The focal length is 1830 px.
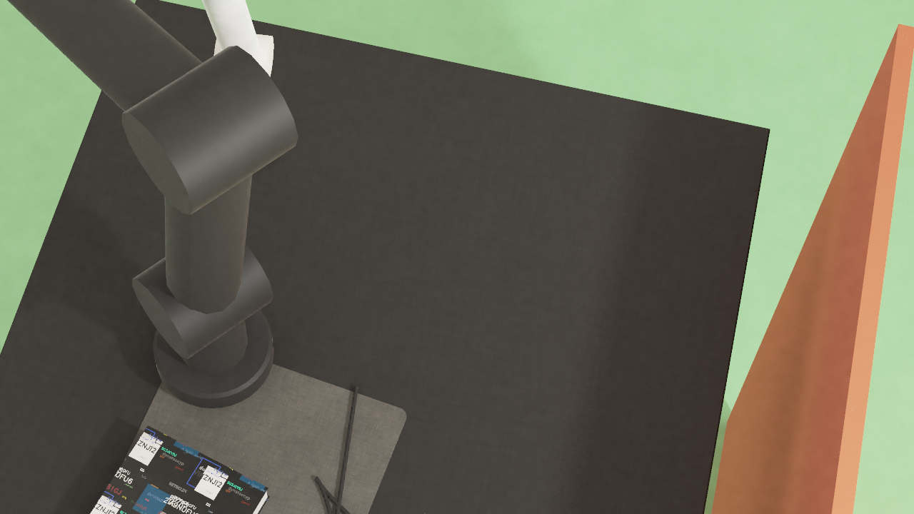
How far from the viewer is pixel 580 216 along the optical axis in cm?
216.9

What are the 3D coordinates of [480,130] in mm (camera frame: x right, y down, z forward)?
(28, -153, 2220)

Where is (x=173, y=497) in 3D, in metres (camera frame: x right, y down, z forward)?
(-0.304, 0.257, 1.956)

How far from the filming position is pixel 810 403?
6.767 ft

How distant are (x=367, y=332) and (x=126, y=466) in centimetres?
31.3

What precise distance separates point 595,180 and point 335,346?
379 millimetres

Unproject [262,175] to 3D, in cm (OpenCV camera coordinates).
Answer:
(-23.2, -9.8, 217.9)

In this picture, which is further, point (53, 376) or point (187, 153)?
point (53, 376)

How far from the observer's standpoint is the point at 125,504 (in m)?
1.950

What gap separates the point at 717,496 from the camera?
2899 mm

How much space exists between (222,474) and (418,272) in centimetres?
33.9

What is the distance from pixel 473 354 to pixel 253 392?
0.252 m

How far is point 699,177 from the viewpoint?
2201 mm

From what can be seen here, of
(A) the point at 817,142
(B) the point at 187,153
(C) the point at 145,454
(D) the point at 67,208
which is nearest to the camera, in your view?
(B) the point at 187,153

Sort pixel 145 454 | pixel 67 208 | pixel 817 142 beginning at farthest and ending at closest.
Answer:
pixel 817 142 → pixel 67 208 → pixel 145 454

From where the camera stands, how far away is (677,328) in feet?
6.905

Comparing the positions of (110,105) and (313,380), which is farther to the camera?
(110,105)

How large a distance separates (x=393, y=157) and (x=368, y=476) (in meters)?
0.410

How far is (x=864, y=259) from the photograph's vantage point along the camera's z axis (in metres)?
1.897

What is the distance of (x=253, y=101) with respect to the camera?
1.504 m

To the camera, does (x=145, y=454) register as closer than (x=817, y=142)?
Yes

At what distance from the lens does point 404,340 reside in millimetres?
2084

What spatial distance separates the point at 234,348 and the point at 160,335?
4.02 inches
